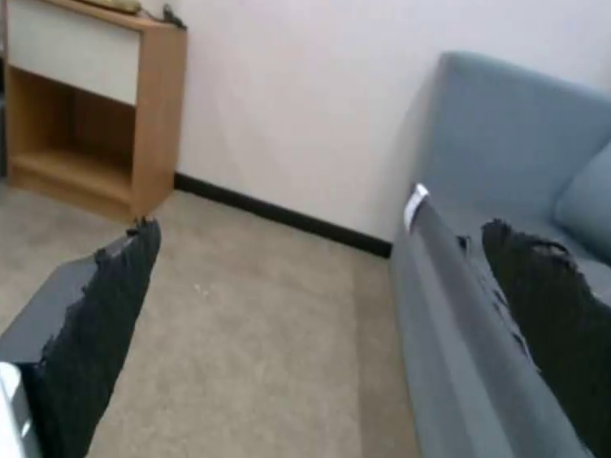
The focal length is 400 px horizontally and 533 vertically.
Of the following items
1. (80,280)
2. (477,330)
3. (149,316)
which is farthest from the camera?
(149,316)

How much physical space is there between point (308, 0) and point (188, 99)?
48.1 cm

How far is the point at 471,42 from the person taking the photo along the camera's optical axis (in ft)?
4.147

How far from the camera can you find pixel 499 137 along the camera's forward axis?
1.174 metres

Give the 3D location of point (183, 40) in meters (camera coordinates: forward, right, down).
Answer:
(1.306, -0.405, -0.469)

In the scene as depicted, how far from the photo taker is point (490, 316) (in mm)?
597

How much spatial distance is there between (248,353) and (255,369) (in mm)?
40

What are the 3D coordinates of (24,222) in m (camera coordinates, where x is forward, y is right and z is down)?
(1.033, -0.750, -0.012)

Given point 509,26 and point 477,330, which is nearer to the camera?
point 477,330

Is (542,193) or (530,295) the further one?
(542,193)

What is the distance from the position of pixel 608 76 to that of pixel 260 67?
1086 mm

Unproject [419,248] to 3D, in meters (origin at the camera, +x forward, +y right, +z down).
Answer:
(0.985, 0.280, 0.035)

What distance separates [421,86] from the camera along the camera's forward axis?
1313 millimetres

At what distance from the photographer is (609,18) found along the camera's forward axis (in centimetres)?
120.7

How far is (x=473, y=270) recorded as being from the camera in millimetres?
685

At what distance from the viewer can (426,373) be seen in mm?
790

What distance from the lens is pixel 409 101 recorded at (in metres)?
1.328

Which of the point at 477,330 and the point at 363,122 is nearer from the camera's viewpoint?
the point at 477,330

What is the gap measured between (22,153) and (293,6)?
2.976 feet

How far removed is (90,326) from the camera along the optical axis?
0.265ft

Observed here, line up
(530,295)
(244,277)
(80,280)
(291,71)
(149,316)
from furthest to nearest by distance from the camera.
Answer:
1. (291,71)
2. (244,277)
3. (149,316)
4. (530,295)
5. (80,280)

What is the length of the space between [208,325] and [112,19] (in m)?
0.645

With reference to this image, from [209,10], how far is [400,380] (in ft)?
3.424
